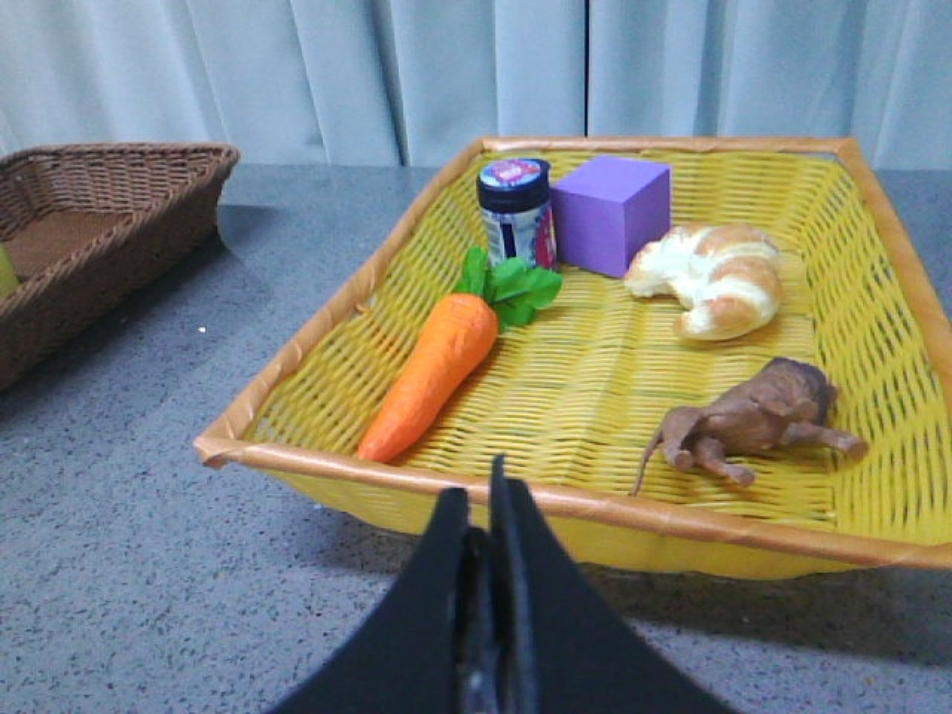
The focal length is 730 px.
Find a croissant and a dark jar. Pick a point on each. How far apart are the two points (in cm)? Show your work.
Croissant: pixel (713, 277), depth: about 43.5 cm
Dark jar: pixel (516, 213), depth: about 47.1 cm
Gap across the image: about 12.2 cm
Depth gap = 47.1 - 43.5 = 3.6 cm
Total distance = sqrt(gap across the image^2 + depth gap^2) = sqrt(12.2^2 + 3.6^2) = 12.7 cm
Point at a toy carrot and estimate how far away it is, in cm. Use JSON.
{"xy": [433, 374], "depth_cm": 38.3}
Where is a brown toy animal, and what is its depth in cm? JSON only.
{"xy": [751, 421], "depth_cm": 33.7}
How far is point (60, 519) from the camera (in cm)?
36.4
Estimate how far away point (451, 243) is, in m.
0.512
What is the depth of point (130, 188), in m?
0.676
